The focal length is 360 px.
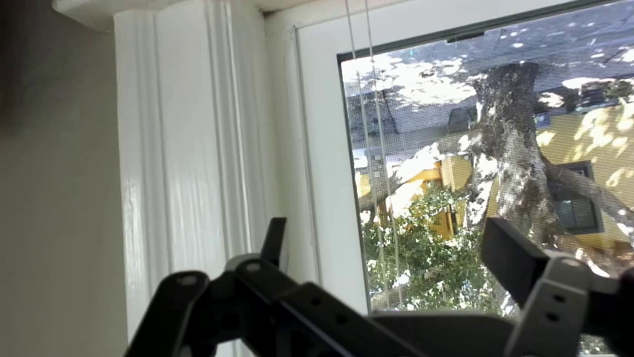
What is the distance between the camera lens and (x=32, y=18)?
323mm

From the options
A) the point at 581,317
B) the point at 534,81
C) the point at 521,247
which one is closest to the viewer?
the point at 581,317

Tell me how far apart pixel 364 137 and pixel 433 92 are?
0.064m

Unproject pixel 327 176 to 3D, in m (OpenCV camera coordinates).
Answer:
(0.006, -0.004, 0.299)

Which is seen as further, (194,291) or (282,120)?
(282,120)

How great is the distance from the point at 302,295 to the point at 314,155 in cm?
21.4

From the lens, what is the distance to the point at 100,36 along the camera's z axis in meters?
0.308

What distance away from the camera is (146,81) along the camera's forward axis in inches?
10.98

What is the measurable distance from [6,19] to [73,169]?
0.152 meters

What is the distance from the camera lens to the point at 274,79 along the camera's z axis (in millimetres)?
306

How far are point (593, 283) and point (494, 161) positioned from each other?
182 millimetres

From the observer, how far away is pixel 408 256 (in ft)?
0.939

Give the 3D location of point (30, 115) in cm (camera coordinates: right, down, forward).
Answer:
(-25.9, -5.8, 32.5)

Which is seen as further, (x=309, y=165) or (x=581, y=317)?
(x=309, y=165)

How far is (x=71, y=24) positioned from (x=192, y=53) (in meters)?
0.131

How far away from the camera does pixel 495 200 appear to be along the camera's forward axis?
0.276m

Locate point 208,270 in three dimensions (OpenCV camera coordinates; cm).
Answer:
(-8.0, 6.5, 26.1)

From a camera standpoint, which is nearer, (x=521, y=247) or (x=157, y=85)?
(x=521, y=247)

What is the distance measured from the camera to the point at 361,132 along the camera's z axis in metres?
0.296

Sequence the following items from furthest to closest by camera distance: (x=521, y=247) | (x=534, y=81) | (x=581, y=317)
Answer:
(x=534, y=81) > (x=521, y=247) > (x=581, y=317)

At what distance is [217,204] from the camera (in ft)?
0.867

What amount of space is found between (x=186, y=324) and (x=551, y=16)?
0.311 m

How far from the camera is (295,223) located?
0.297 meters
